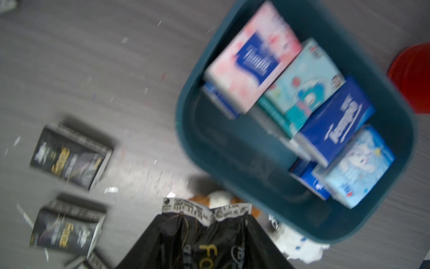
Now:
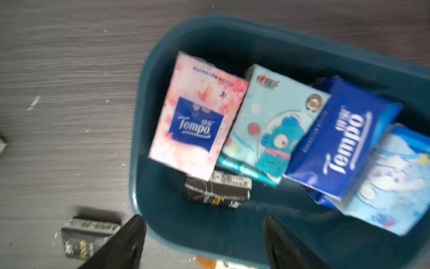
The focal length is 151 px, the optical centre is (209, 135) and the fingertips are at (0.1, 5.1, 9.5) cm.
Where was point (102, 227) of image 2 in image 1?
[93, 144]
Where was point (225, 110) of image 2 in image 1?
[282, 59]
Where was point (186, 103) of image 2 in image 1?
[258, 39]
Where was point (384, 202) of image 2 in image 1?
[351, 176]
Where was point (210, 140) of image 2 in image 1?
[263, 77]
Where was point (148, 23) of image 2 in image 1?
out of view
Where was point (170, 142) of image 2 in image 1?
[233, 64]
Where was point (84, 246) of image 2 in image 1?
[66, 154]
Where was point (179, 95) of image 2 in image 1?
[256, 29]
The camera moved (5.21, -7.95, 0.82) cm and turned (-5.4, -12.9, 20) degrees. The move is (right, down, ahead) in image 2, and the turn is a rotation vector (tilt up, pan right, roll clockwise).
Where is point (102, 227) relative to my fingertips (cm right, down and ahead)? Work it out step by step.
Match in image 1: (93, 144)
Lens distortion: small, but non-square pixels can throw off triangulation
Estimated depth ≈ 19.0 cm
Right of the camera ≈ -13.5 cm
Down from the camera ≈ 10.9 cm
From the fingertips = (right, down, depth) − fingertips = (-13.5, 10.9, 19.0) − (0.1, 5.1, 9.5) = (-13.6, 5.8, 9.5) cm
Is that point where the fingertips would close? no
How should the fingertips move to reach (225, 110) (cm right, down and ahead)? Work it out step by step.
Match in image 1: (282, 59)
Lens distortion: small
With the camera's turn undone = (282, 59) rotated by (5.4, 12.9, -20) degrees = (294, -3)
Parallax in y = -3 − 110 = -113 px
Pixels from centre = -3 − 135 = -138 px
Depth = (focal length × move down − pixels from centre × move ahead) ÷ parallax = (151 × (-7.95) − (-138) × 0.82) ÷ (-113) = (-1200.45 − (-113.16)) ÷ (-113) = -1087.29 ÷ (-113) = 9.6 cm
Right of the camera = (x − centre x) × depth ÷ focal length = (225 − 209) × 9.6 ÷ 151 = 1.0 cm
Down from the camera = (y − centre y) × depth ÷ focal length = (110 − 135) × 9.6 ÷ 151 = -1.6 cm
From the fingertips = (right, down, depth) − fingertips = (1.0, -1.6, 9.6) − (0.1, 5.1, 9.5) = (0.9, -6.7, 0.1) cm
Is that point where the fingertips would close? no
